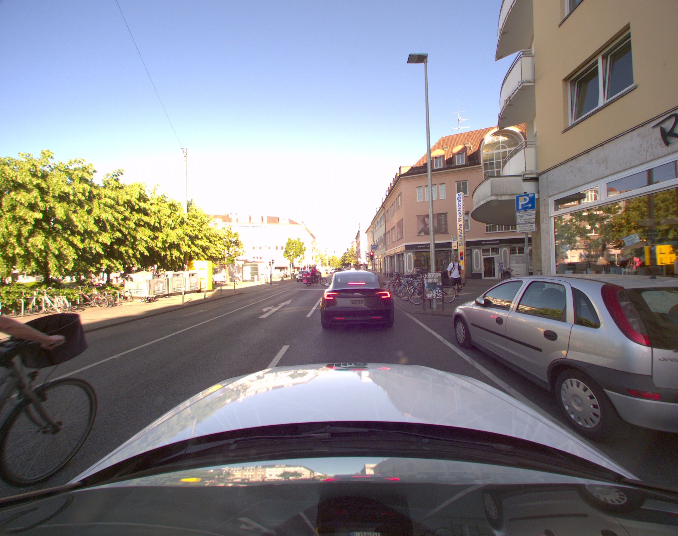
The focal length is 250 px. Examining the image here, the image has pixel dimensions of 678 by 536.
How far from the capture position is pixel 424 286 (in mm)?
8569

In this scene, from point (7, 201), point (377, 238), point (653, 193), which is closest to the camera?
point (653, 193)

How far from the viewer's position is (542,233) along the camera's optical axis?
27.8 ft

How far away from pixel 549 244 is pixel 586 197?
1.90m

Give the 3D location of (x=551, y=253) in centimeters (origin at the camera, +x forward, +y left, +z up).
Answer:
(815, -669, 39)

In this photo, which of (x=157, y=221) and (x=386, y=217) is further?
(x=386, y=217)

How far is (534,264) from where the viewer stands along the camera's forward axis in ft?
35.3

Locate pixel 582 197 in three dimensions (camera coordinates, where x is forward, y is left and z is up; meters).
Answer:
(8.29, -7.81, 2.23)

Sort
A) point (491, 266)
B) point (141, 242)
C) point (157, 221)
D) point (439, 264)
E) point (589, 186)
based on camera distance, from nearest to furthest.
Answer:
point (589, 186) → point (141, 242) → point (157, 221) → point (439, 264) → point (491, 266)

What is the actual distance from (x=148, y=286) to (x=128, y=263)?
5.66ft

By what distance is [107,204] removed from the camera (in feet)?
42.3

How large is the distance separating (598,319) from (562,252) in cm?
767

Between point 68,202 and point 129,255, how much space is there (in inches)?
143

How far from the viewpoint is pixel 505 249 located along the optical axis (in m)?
24.0

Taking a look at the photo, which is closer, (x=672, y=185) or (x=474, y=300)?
(x=474, y=300)

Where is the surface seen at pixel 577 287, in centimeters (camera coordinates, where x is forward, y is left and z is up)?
(253, -233, -21)

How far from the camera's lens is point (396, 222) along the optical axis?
103 ft

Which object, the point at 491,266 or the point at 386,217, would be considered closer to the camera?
the point at 491,266

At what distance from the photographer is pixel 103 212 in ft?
40.7

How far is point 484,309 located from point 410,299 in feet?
20.3

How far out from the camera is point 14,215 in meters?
9.50

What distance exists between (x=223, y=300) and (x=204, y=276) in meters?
6.13

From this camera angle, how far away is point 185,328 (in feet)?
23.8
